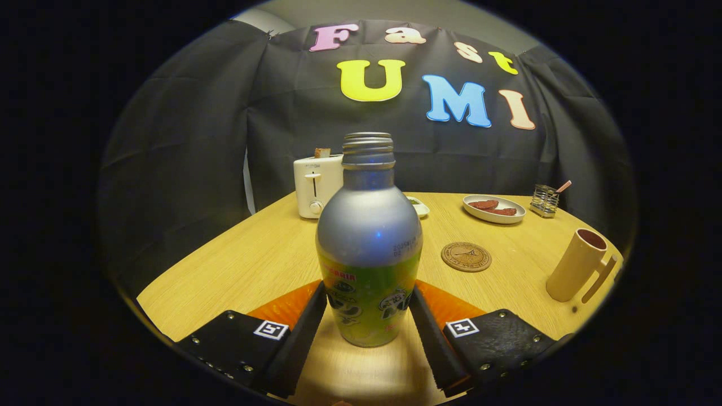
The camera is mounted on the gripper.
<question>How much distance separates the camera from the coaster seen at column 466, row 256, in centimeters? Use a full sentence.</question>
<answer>From the lens, the coaster seen at column 466, row 256 is about 25.4cm away.</answer>
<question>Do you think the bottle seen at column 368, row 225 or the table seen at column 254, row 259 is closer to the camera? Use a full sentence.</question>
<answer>Comparing how far the bottle seen at column 368, row 225 and the table seen at column 254, row 259 are from the camera, the nearer is the bottle.</answer>
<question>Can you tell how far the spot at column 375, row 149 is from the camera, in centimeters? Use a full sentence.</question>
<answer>The spot at column 375, row 149 has a depth from the camera of 8.8cm.</answer>
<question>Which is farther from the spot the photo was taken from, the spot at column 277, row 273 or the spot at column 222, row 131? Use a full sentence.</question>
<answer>Measured from the camera, the farther of the spot at column 277, row 273 and the spot at column 222, row 131 is the spot at column 222, row 131.</answer>
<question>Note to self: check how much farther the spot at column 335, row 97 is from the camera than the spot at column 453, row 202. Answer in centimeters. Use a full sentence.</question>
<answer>Compared with the spot at column 453, row 202, the spot at column 335, row 97 is farther from the lens by 10.7cm.</answer>
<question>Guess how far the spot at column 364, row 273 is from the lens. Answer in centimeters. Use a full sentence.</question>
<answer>The spot at column 364, row 273 has a depth from the camera of 8.9cm.</answer>
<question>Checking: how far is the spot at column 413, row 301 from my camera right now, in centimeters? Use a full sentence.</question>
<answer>The estimated depth of the spot at column 413, row 301 from the camera is 11.8cm.</answer>
